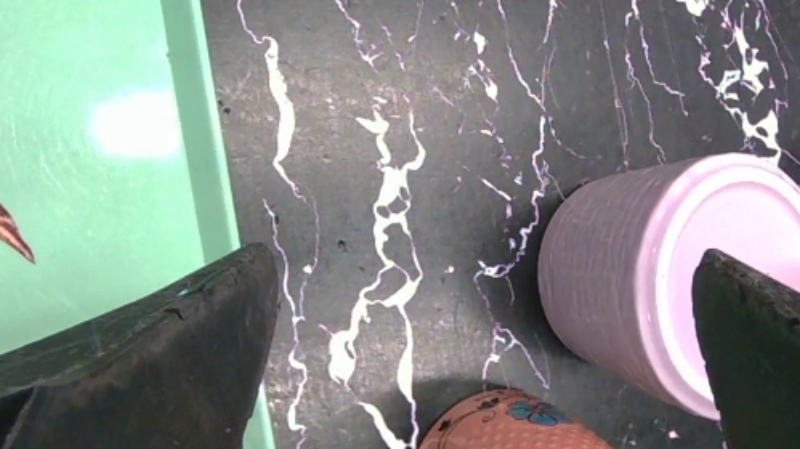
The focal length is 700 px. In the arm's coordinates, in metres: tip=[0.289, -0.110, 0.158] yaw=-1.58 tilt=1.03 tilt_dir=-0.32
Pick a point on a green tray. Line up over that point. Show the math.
Green tray: at (18, 76)
Where the gripper would land: (322, 245)
Gap right in the image ≈ -0.105 m
Gap up in the image ≈ 0.056 m
Image right, in the arm's axes = (cos(yaw), sin(yaw)) = (cos(-1.58), sin(-1.58)) = (-0.009, -1.000)
Image up, in the arm's axes = (-sin(yaw), cos(yaw)) = (1.000, -0.009)
Move = gap right × image right + gap up × image up = -0.105 × (-0.009, -1.000) + 0.056 × (1.000, -0.009) = (0.057, 0.104) m
New position = tip + move = (0.289, -0.110) + (0.057, 0.104) = (0.346, -0.006) m
Length of the move = √(0.057² + 0.104²) = 0.119 m
Lined up to begin with (within 0.02 m)? 0.119 ≥ 0.02, so no
